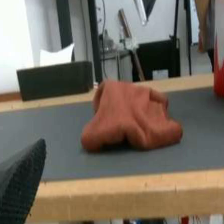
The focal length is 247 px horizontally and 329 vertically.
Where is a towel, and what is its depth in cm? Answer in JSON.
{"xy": [129, 117], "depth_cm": 30.9}
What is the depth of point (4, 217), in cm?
8.4
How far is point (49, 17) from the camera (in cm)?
107.6
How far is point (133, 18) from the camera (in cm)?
284.8
